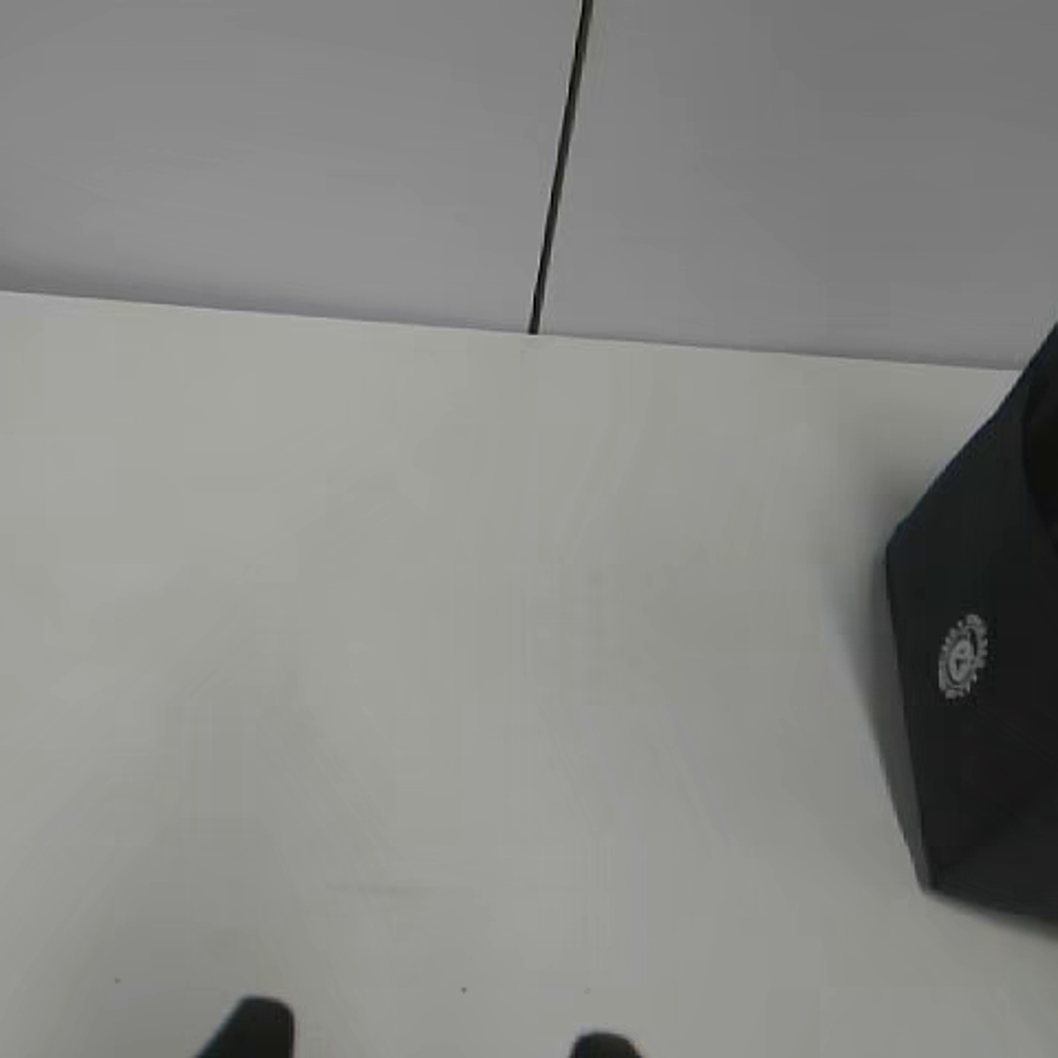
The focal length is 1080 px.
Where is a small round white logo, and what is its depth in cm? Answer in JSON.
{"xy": [966, 640], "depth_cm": 45.4}
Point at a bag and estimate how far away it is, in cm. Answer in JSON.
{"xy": [997, 556], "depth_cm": 45.0}
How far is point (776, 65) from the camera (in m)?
0.656
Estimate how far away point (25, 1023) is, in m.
0.375
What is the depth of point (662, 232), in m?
0.729
